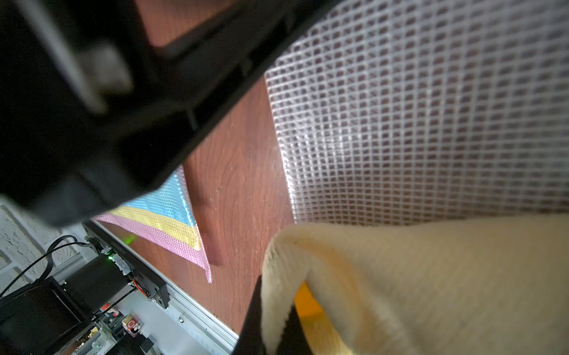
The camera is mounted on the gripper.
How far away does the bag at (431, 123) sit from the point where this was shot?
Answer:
6.3 cm.
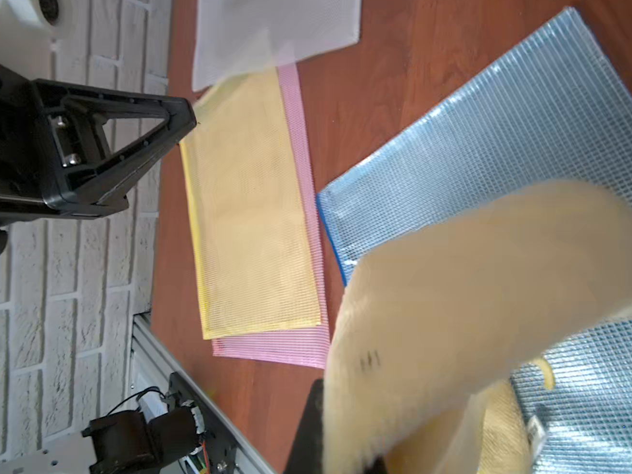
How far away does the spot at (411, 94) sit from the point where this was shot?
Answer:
26.3 cm.
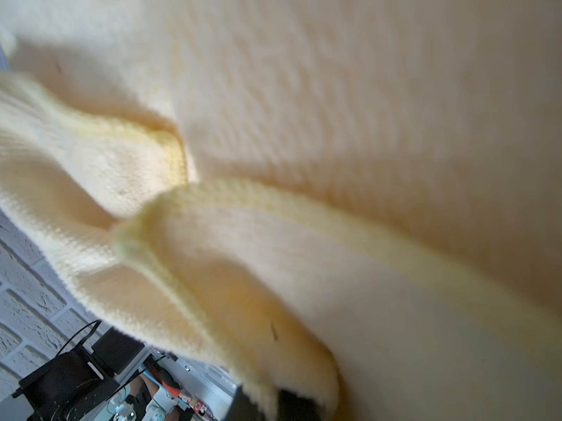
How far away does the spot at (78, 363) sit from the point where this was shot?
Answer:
37.1 cm.
